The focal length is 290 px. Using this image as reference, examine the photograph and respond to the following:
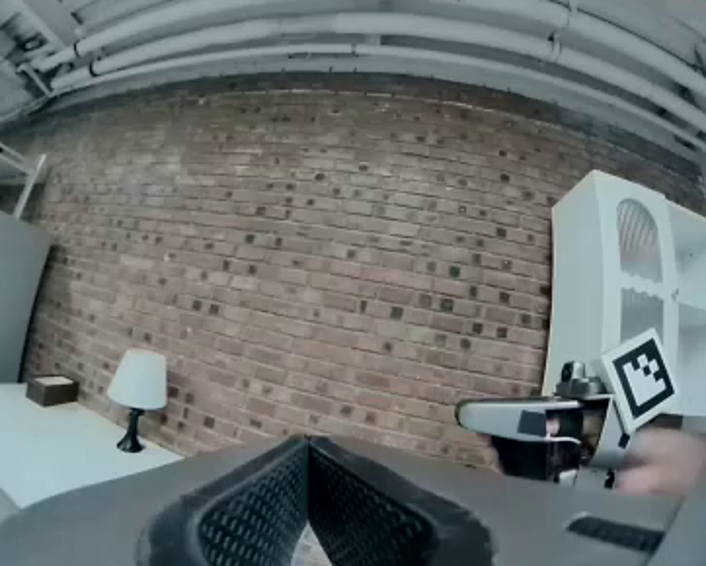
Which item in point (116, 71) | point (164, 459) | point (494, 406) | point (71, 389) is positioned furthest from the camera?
point (116, 71)

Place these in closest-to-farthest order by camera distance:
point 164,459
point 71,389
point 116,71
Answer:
point 164,459 < point 71,389 < point 116,71

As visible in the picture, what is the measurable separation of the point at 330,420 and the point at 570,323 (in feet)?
2.67

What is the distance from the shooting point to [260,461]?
81mm

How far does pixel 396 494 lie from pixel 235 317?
1038 mm

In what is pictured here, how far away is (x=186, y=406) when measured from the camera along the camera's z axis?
0.93 metres

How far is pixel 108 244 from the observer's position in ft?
3.62

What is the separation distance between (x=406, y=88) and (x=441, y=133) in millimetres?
301

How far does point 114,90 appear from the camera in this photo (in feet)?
4.56

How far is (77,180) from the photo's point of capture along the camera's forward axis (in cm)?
122.0

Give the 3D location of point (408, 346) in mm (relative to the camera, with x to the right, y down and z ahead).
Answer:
(187, 209, 967)

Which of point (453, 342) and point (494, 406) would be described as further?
point (453, 342)

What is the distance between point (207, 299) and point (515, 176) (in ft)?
4.29

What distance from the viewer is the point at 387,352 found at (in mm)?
963

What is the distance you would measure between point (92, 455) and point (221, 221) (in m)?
0.98

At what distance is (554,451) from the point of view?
0.724ft

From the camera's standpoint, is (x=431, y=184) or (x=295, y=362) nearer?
(x=295, y=362)

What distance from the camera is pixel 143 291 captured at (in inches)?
40.99

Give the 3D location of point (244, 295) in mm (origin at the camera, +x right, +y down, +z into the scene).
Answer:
(-394, 46, 1023)

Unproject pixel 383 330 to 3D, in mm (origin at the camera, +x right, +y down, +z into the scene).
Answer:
(103, 159, 980)

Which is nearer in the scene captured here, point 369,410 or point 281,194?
point 369,410

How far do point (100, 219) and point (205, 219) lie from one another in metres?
0.66

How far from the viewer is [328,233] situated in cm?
106.9
